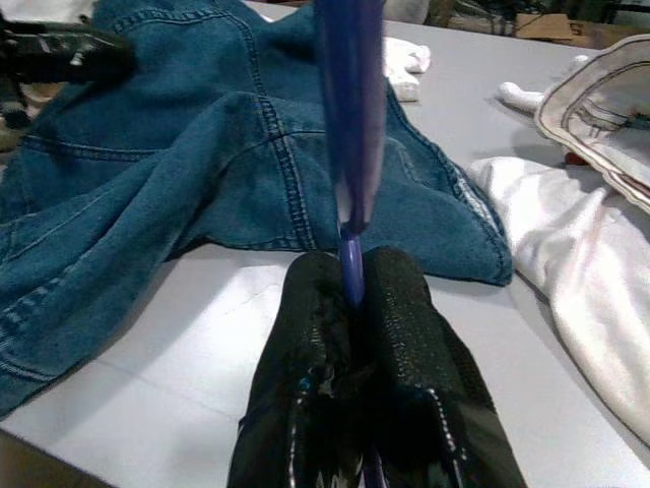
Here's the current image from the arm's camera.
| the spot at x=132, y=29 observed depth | 0.292 m. |
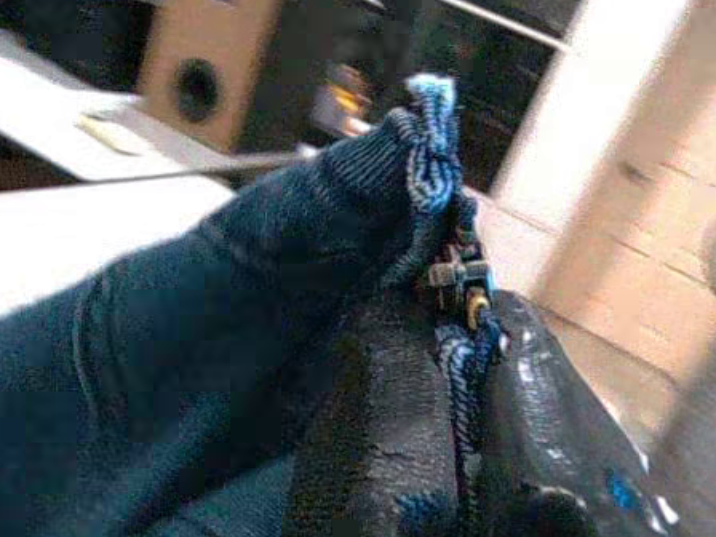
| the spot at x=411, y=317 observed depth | 0.079 m. |
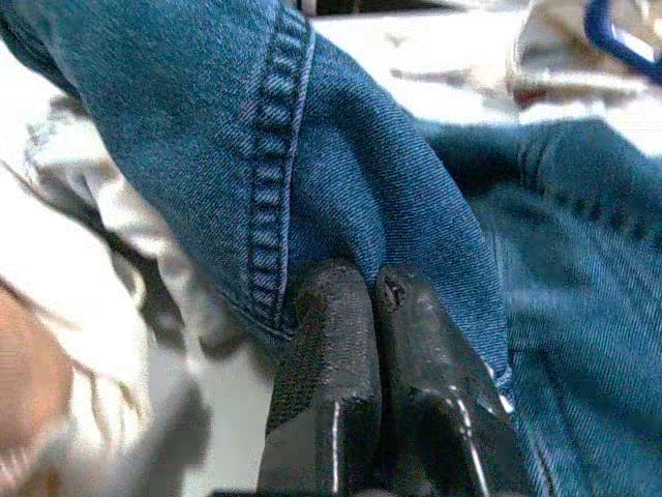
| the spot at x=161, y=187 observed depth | 0.099 m. |
